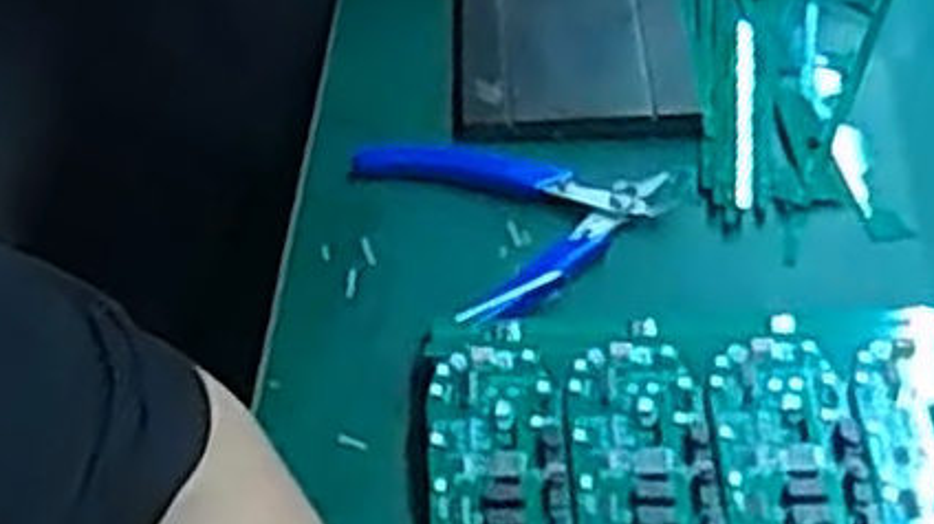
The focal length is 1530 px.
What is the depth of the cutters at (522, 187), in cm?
60.4
